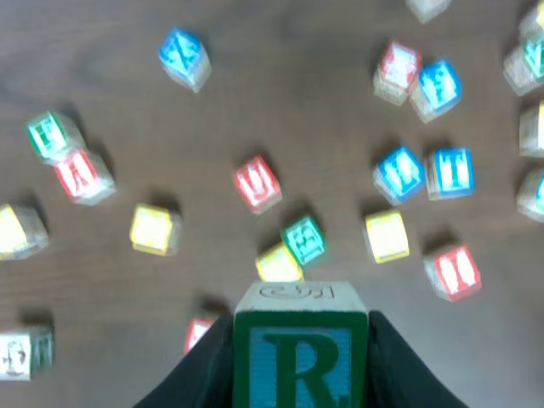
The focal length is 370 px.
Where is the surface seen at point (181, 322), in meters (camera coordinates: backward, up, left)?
(-0.338, -0.108, 0.081)

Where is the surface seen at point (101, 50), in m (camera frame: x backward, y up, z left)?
(-0.370, 0.151, 0.167)

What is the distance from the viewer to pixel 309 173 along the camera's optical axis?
34.1 cm

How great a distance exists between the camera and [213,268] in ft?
1.117

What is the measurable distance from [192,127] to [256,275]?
153 millimetres

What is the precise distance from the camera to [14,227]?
327 mm

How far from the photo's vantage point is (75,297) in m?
0.349

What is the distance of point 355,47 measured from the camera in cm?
34.8

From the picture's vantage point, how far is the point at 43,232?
1.156ft

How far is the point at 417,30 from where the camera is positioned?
1.131ft

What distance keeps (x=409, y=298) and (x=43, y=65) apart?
1.367 ft

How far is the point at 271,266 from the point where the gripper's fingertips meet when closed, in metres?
0.211

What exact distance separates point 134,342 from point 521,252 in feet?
1.186

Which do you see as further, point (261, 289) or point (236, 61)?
point (236, 61)

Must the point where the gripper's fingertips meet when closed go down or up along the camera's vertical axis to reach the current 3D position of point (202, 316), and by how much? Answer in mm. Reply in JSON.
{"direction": "down", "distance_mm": 68}

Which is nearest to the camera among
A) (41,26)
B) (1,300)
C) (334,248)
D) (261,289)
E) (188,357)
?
(188,357)

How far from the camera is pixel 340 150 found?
0.341 metres

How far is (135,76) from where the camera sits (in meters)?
0.364

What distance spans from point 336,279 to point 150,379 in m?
0.190

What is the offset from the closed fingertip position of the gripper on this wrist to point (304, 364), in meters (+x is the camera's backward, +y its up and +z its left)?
(0.021, 0.001, -0.002)

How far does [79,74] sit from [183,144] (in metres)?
0.127

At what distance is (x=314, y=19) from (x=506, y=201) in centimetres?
24.9

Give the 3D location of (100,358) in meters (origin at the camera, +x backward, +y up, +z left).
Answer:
(-0.342, -0.141, 0.156)

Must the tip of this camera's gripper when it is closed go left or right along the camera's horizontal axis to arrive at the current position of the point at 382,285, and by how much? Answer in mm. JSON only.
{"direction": "right", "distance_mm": 95}

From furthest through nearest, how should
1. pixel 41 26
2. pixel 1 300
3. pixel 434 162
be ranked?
pixel 41 26 → pixel 1 300 → pixel 434 162

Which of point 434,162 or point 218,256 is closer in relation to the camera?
point 434,162
